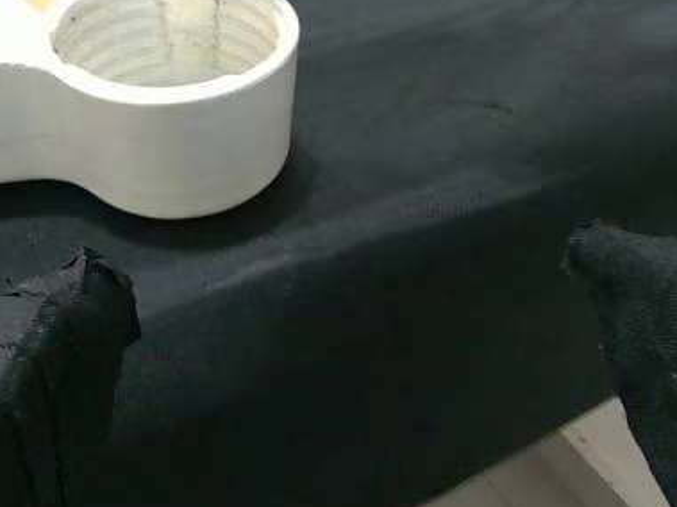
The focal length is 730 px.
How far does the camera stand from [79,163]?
0.16 meters

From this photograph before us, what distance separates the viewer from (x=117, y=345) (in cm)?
9.8

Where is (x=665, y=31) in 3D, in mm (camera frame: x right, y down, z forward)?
(114, -78, 250)

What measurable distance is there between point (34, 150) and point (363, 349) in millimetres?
93

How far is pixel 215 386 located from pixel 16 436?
0.10m

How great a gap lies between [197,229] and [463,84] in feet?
0.32

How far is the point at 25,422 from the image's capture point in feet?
0.24

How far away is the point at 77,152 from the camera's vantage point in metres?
0.16

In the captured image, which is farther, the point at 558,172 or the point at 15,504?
the point at 558,172

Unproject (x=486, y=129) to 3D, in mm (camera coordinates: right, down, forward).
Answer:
(42, -35, 205)

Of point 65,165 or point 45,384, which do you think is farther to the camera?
point 65,165

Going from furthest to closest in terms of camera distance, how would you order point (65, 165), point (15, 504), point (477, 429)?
point (477, 429), point (65, 165), point (15, 504)

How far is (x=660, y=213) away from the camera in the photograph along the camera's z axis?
219 mm

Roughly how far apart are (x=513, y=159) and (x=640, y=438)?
118 millimetres

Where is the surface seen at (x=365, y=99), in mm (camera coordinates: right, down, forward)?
(8, -46, 212)

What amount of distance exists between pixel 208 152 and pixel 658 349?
10.3 centimetres

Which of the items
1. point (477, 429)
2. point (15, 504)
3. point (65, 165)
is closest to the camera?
point (15, 504)

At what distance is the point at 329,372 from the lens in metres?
0.19

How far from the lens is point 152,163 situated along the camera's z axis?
0.516 ft

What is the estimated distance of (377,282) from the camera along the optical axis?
0.590 feet

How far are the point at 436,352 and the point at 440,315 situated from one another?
1.3 cm

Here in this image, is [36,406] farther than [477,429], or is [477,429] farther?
[477,429]

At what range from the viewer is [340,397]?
192mm
